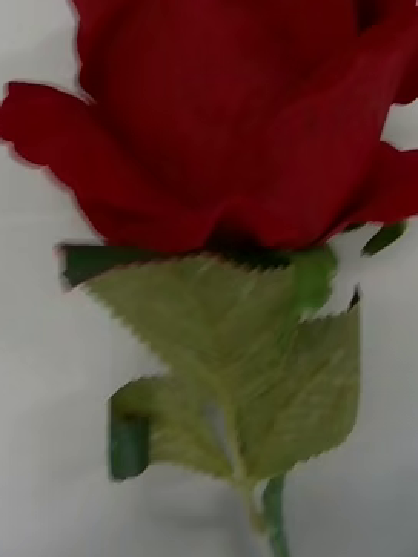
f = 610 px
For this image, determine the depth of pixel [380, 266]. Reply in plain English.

The depth of pixel [380, 266] is 17.1 centimetres.

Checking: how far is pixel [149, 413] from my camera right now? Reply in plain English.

From where the picture was taken, pixel [149, 413] is about 16.1 centimetres away.

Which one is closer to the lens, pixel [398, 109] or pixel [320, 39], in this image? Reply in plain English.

Depth-wise, of pixel [398, 109] and pixel [320, 39], the nearer is pixel [320, 39].

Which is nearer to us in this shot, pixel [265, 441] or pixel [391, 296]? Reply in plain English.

Of pixel [265, 441] and pixel [391, 296], the one in front from the camera's view is pixel [265, 441].

